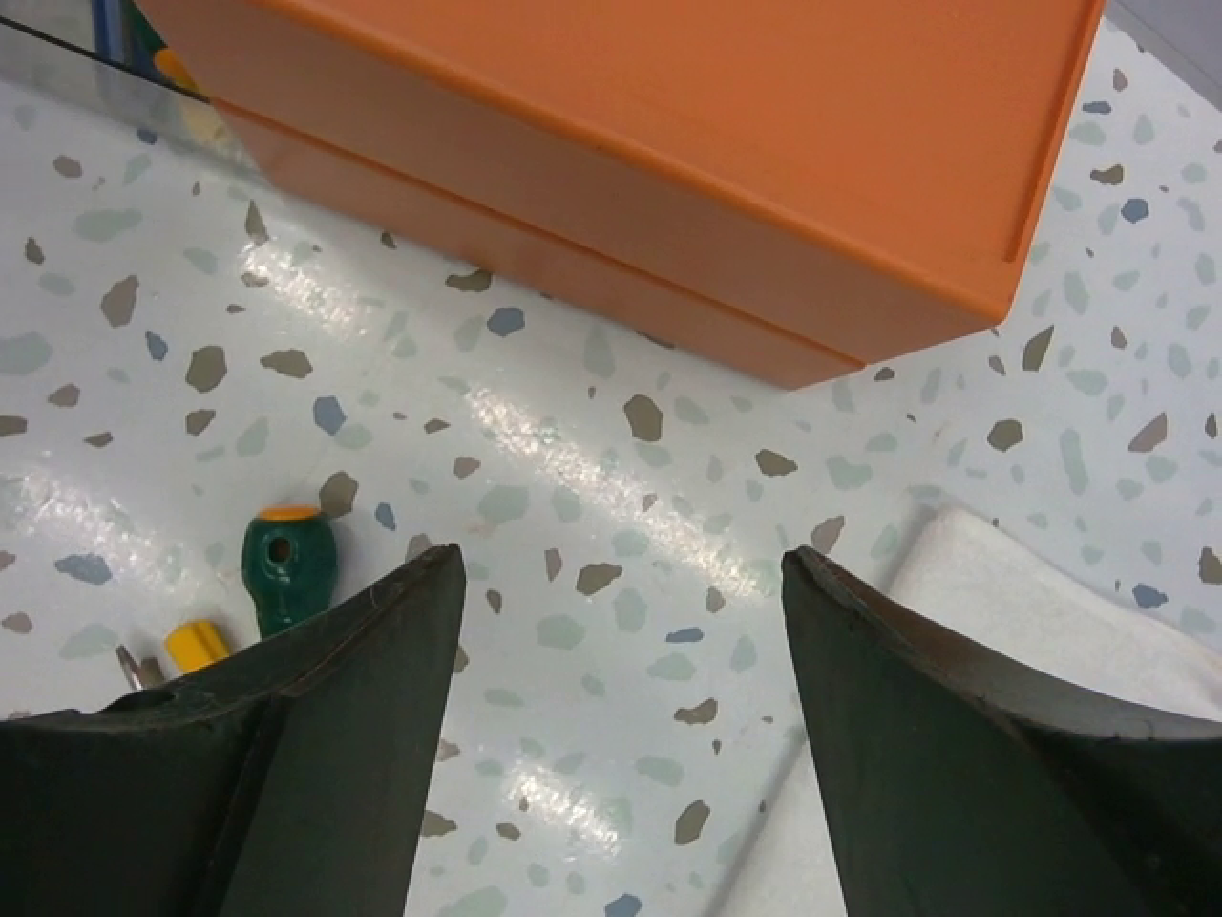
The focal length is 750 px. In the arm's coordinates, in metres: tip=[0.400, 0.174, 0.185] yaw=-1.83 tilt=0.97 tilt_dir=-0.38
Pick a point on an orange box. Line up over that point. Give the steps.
Orange box: at (631, 151)
Going straight down, the gripper lands at: (551, 546)
Error right in the image ≈ 0.005 m
Error up in the image ≈ 0.093 m
Image right, in the arm's axes = (cos(yaw), sin(yaw)) = (cos(-1.83), sin(-1.83)) = (-0.256, -0.967)
Image up, in the arm's axes = (-sin(yaw), cos(yaw)) = (0.967, -0.256)
Move = error right × image right + error up × image up = 0.005 × (-0.256, -0.967) + 0.093 × (0.967, -0.256) = (0.089, -0.029) m
Target = tip + move = (0.400, 0.174) + (0.089, -0.029) = (0.489, 0.145) m
Distance to move = √(0.089² + (-0.029)²) = 0.094 m
Lined up to begin with (within 0.02 m)? 0.094 ≥ 0.02, so no
